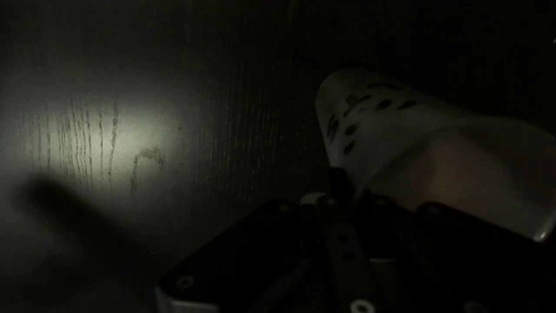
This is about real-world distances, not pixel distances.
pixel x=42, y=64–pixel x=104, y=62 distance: 5.4 cm
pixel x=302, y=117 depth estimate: 30.9 cm
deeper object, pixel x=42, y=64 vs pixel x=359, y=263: Pixel x=42, y=64
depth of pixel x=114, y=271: 37.6 cm
